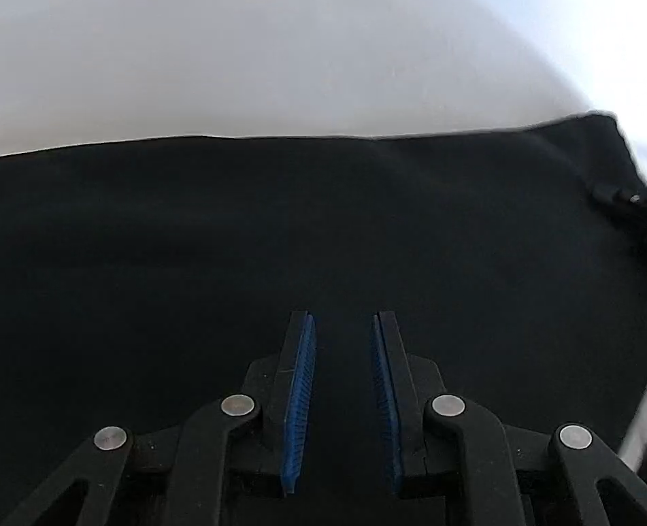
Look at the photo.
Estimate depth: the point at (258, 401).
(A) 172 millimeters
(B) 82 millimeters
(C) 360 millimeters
(B)
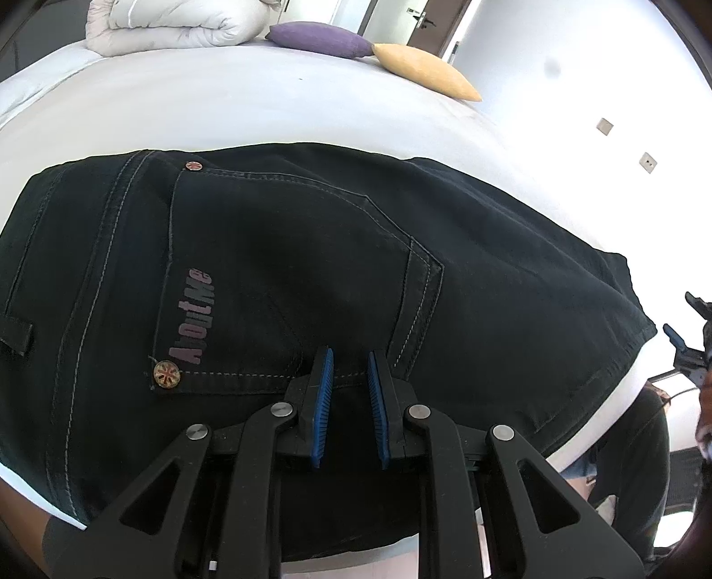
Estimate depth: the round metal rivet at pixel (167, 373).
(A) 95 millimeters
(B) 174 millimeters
(A)
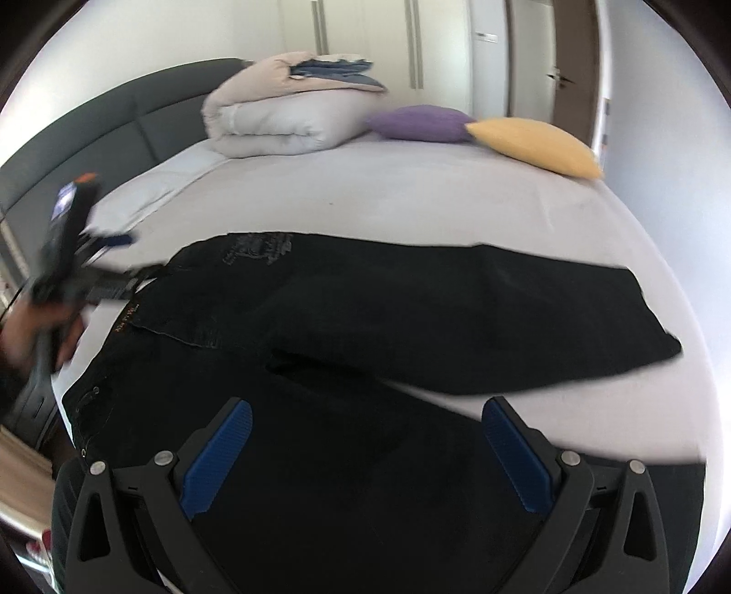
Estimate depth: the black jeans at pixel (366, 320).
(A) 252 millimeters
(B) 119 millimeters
(A)
